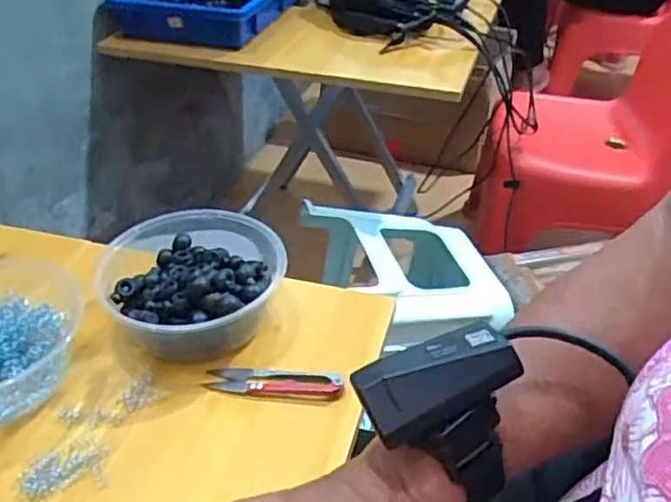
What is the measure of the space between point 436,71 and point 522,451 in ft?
2.78

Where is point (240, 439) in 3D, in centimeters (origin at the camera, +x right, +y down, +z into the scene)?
(-6.5, 12.8, 43.7)

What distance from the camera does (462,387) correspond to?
0.28 meters

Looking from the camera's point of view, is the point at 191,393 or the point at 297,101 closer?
the point at 191,393

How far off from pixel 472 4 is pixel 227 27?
1.489 ft

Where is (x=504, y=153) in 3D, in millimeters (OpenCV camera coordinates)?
(302, -173, 1141)

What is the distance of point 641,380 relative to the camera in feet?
0.79

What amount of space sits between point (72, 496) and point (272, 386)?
0.14 meters

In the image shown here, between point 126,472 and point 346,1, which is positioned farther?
point 346,1

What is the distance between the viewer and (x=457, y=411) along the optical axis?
0.915ft

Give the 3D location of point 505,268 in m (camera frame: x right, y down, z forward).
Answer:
(0.262, 0.027, 0.985)

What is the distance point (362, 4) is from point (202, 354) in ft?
2.50

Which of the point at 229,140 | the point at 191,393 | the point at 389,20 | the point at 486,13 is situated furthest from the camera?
the point at 229,140

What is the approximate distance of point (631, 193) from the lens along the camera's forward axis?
43.42 inches

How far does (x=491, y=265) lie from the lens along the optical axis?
97.4 cm

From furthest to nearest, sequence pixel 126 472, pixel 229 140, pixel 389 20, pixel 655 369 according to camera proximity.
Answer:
pixel 229 140 → pixel 389 20 → pixel 126 472 → pixel 655 369

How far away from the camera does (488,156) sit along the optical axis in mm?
1175

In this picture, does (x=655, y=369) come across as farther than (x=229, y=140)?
No

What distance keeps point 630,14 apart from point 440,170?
68.5 centimetres

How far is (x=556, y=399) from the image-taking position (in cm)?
30.3

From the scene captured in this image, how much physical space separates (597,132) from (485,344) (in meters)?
1.07

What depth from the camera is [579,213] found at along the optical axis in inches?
43.77

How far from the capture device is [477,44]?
40.15 inches
